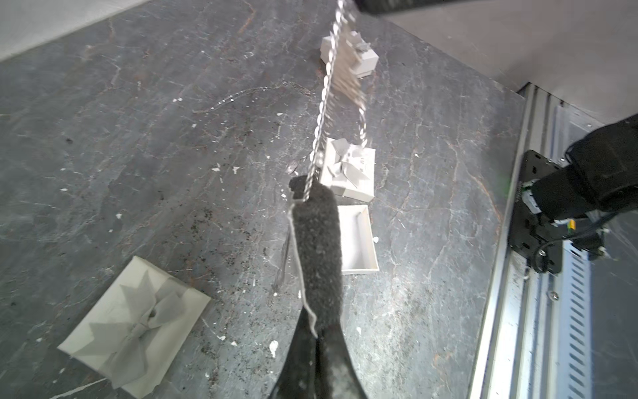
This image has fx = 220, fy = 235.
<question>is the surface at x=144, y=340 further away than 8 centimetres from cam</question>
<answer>yep</answer>
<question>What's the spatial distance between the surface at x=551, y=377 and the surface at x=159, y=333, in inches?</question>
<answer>16.1 inches</answer>
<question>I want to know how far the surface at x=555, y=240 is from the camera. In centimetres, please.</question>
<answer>31.5 centimetres</answer>
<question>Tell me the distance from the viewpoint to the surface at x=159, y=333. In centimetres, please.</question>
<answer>18.3 centimetres</answer>
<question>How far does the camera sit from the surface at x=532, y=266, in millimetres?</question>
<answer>307 millimetres</answer>
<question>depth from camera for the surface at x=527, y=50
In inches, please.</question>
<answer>18.7 inches</answer>
